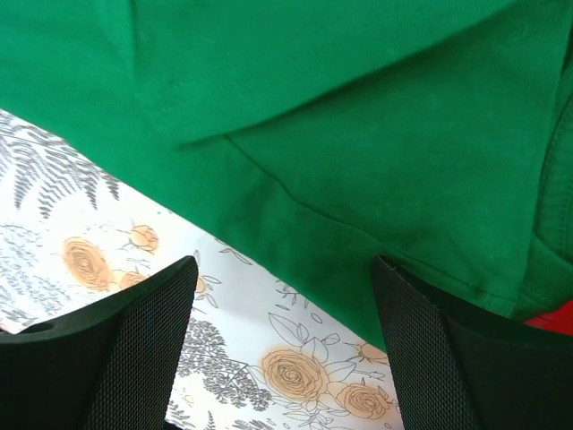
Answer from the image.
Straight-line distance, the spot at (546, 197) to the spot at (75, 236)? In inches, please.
9.5 inches
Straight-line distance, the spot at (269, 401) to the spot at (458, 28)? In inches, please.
8.5 inches
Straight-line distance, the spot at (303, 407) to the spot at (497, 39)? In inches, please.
8.1 inches
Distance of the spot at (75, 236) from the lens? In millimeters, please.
215 millimeters
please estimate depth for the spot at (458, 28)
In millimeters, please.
110 millimeters
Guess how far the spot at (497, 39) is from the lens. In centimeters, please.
11.0 centimeters
